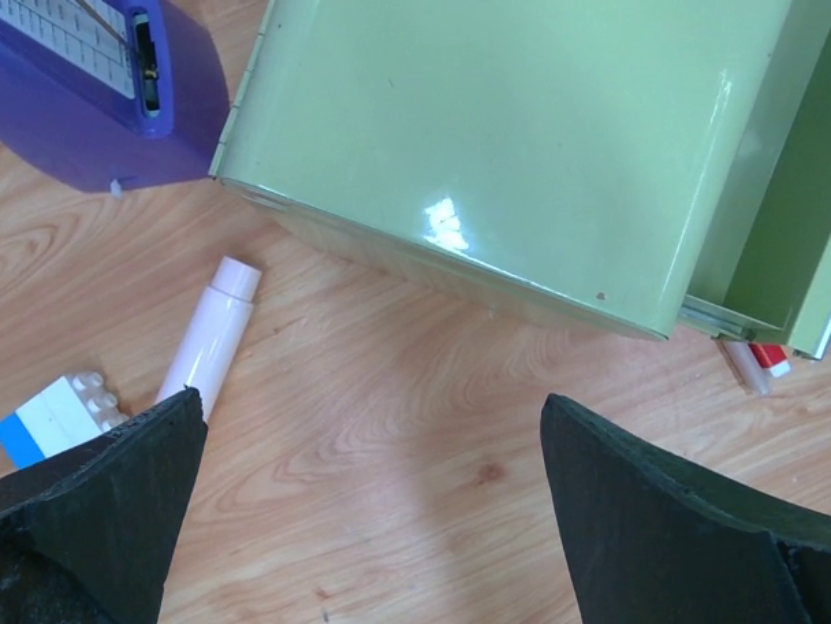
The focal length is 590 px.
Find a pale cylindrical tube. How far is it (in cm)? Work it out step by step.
Position in the image: (213, 335)
Edges: (188, 327), (237, 348)
Size in pixels = √((237 - 188)² + (348 - 327)²) = 53 px
Real size ≈ 3.1 cm
Depth = focal length · real size / size in pixels = 590 · 3.1 / 53 = 34.5 cm
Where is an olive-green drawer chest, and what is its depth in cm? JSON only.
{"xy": [499, 137], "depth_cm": 17.0}
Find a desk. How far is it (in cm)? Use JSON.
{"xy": [390, 549], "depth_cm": 36.8}
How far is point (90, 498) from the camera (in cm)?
8.9
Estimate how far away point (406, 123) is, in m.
0.167
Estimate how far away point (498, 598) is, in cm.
36.4
